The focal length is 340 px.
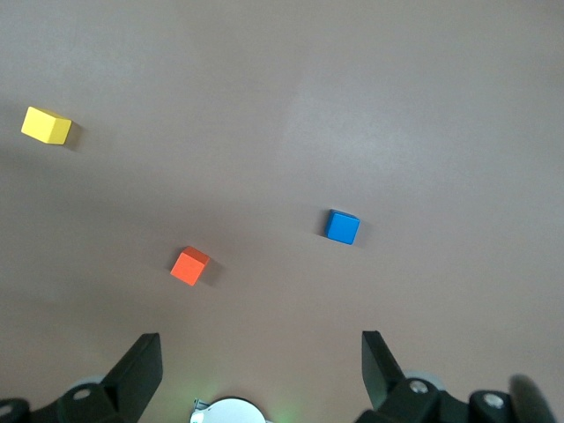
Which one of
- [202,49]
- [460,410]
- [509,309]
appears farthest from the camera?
[509,309]

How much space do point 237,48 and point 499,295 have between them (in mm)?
706

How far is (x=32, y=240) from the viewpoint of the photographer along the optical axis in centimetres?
68.3

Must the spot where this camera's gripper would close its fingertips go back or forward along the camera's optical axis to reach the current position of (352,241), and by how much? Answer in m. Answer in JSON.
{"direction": "forward", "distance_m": 0.460}

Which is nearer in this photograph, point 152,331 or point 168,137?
point 168,137

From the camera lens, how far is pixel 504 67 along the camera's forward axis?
2.033 feet

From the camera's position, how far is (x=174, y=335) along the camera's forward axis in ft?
2.334

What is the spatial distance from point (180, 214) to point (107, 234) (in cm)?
15.4

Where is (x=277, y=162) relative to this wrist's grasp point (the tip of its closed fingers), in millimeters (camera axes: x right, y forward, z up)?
(-3, 490, 156)

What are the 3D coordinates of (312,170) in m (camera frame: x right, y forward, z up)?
(0.054, 0.655, 0.081)

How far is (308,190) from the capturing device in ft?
2.170

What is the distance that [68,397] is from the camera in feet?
0.335

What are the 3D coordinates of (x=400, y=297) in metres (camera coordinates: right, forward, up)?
(0.236, 0.691, -0.172)

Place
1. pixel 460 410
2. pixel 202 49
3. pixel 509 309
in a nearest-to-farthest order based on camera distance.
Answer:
pixel 460 410
pixel 202 49
pixel 509 309

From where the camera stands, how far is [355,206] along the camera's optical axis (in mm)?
665

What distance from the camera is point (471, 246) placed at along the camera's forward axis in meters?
0.672

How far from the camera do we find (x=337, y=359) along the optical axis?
0.714 meters

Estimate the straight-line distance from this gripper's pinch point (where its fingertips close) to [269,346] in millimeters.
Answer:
591

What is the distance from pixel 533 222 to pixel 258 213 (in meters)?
0.540

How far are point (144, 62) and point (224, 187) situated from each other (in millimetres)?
272

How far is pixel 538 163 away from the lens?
0.645 metres

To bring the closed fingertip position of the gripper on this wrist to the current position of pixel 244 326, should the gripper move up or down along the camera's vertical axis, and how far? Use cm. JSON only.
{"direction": "down", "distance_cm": 17.6}

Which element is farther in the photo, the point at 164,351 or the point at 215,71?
the point at 164,351

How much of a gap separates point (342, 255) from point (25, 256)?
64.4cm

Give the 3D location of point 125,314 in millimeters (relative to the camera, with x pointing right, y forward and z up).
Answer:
(-330, 705, -211)

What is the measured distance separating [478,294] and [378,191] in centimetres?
29.8

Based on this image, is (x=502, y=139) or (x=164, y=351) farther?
(x=164, y=351)
